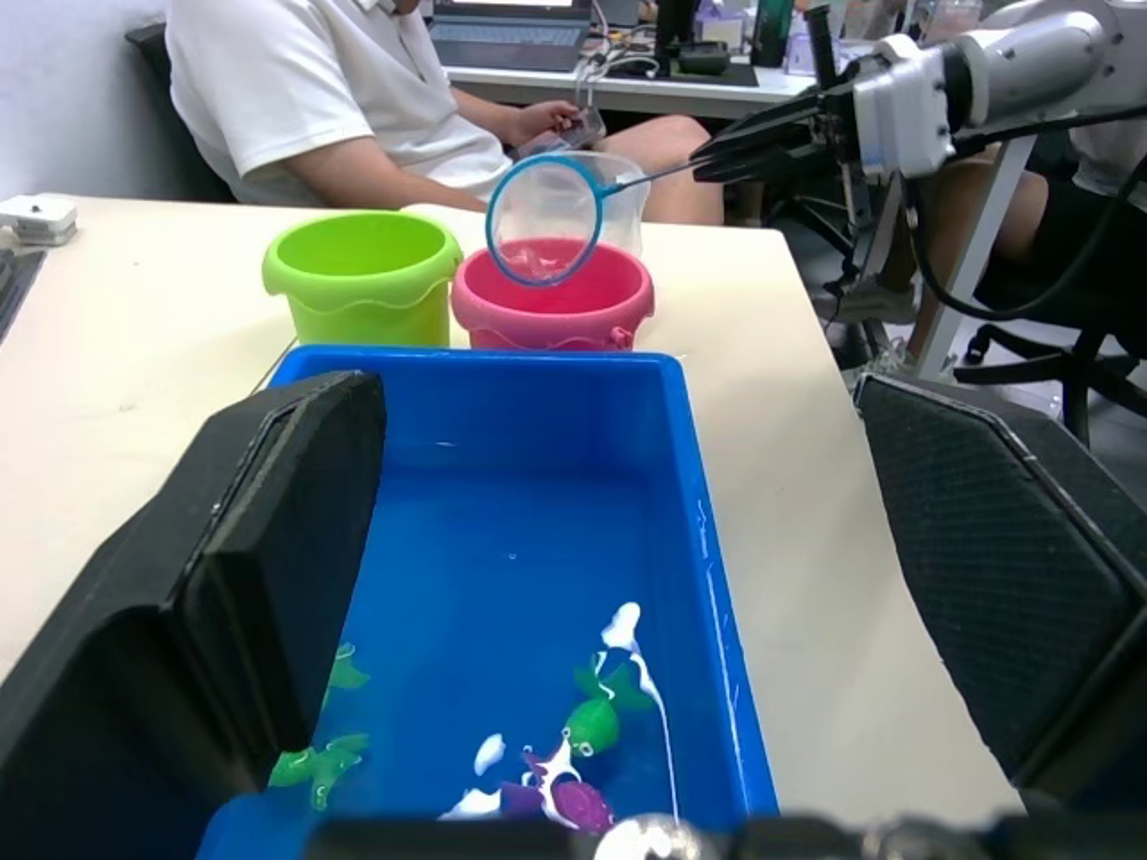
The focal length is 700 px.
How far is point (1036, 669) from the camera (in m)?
0.064
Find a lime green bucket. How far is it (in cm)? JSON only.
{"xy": [341, 291], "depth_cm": 37.8}
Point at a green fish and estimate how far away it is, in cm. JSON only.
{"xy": [592, 730], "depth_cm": 23.8}
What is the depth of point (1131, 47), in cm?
32.1
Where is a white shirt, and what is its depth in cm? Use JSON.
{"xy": [276, 79], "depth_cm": 75.7}
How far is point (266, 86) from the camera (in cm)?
75.8
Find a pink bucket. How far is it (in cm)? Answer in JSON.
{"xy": [599, 291], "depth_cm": 40.2}
